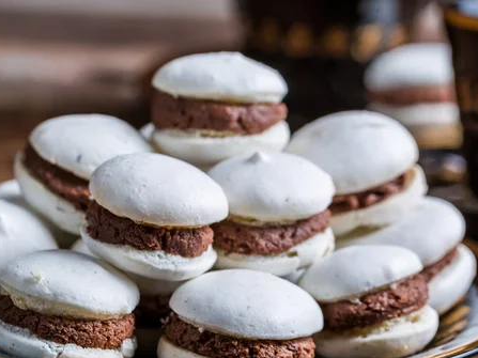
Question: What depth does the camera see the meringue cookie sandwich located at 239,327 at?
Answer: 17.1 inches

